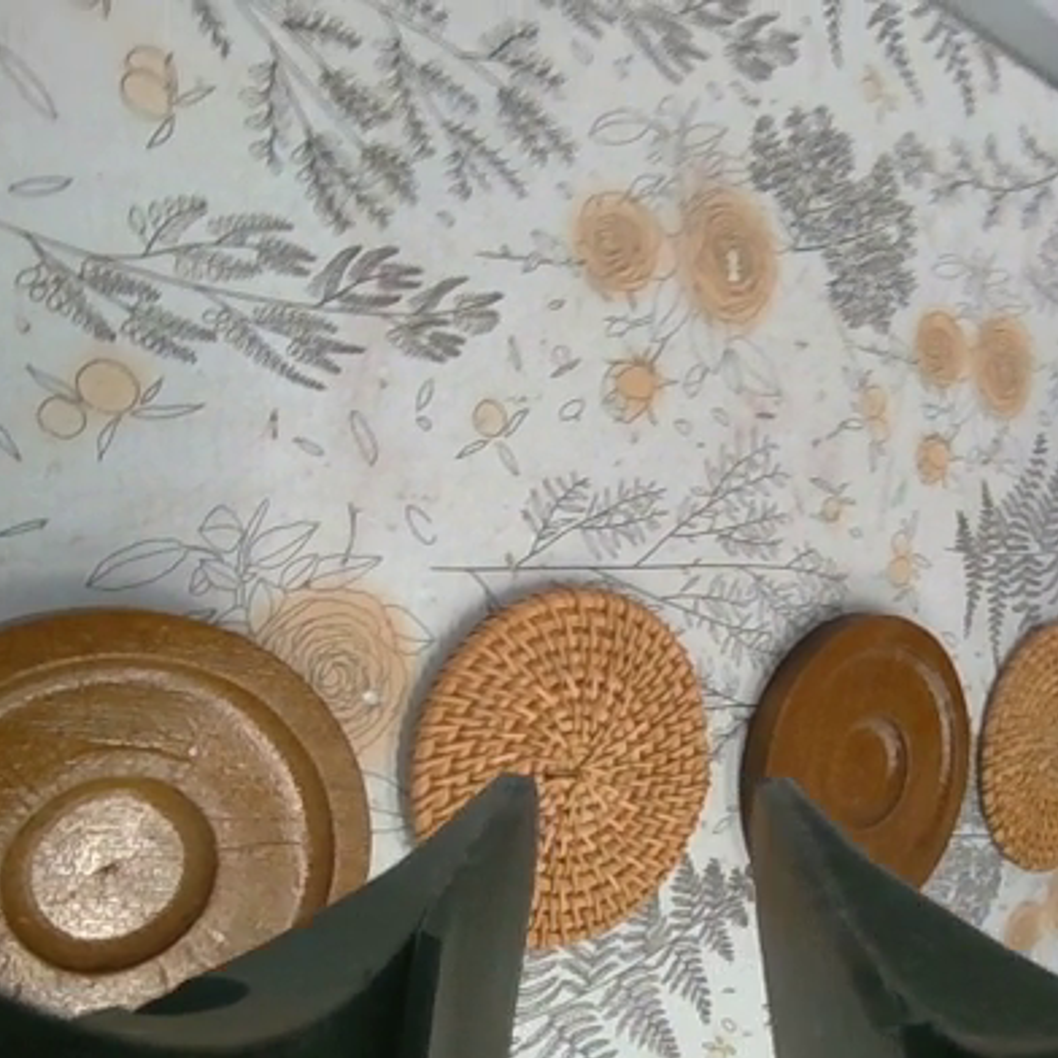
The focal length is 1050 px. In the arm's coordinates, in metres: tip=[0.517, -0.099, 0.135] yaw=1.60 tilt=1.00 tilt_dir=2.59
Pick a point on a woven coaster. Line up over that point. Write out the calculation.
Woven coaster: pixel (570, 689)
Spot straight below the gripper: (317, 707)
Error right in the picture ~ 0.071 m
Error up in the picture ~ -0.002 m
Picture right, in the arm's axes = (cos(yaw), sin(yaw)) = (cos(1.60), sin(1.60)) = (-0.029, 1.000)
Picture up, in the arm's axes = (-sin(yaw), cos(yaw)) = (-1.000, -0.029)
Move = error right * picture right + error up * picture up = 0.071 * (-0.029, 1.000) + (-0.002) * (-1.000, -0.029) = (0.000, 0.071) m
Goal = tip + move = (0.517, -0.099) + (0.000, 0.071) = (0.517, -0.028) m
Length of the move = sqrt(0.000**2 + 0.071**2) = 0.071 m
Lined up to begin with (within 0.02 m)? 0.071 >= 0.02, so no
